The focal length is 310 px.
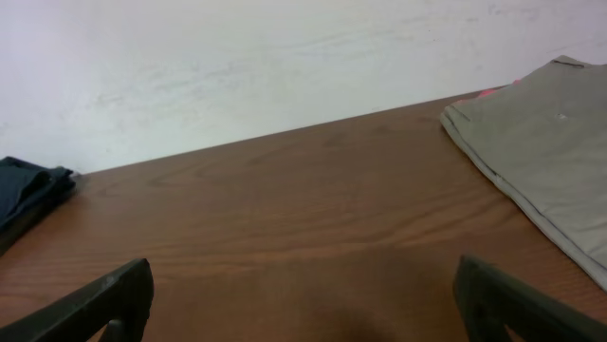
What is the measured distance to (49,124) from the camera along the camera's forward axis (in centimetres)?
61.4

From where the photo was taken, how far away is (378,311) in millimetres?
257

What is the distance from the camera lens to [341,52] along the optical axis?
20.83 inches

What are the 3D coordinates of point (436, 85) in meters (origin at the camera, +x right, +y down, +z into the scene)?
(0.250, -0.154, 0.562)

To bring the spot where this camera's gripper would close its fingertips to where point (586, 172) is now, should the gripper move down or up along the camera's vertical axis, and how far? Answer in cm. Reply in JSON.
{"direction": "up", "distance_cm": 3.2}

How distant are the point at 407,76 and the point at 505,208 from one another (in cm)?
31.3

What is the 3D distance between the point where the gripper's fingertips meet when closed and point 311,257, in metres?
0.24

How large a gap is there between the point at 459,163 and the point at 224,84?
1.348 feet

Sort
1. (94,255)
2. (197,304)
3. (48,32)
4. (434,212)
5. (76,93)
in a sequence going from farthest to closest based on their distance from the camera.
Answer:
(76,93), (48,32), (94,255), (434,212), (197,304)

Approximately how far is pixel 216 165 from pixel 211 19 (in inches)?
9.73

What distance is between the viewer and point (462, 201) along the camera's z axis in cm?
34.2

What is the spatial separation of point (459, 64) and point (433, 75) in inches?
1.82

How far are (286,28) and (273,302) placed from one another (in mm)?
422

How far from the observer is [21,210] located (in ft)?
1.68

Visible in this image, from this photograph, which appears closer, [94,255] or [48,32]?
[94,255]

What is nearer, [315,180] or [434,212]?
[434,212]

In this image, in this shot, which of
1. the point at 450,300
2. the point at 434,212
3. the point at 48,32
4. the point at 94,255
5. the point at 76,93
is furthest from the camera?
the point at 76,93

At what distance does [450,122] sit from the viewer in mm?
475

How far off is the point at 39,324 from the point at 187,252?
0.33 metres

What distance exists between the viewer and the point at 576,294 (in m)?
0.23

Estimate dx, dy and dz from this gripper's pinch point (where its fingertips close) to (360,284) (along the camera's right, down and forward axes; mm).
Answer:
(56, 71, 188)

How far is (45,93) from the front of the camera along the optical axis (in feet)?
1.90

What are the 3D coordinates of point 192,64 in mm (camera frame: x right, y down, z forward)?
(-193, -187, 543)

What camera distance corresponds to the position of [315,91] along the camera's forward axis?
567 millimetres

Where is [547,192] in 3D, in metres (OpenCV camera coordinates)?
(0.249, 0.023, 0.308)

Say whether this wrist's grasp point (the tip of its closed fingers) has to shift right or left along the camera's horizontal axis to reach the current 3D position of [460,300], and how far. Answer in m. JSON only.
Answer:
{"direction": "right", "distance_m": 0.047}

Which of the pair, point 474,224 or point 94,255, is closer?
point 474,224
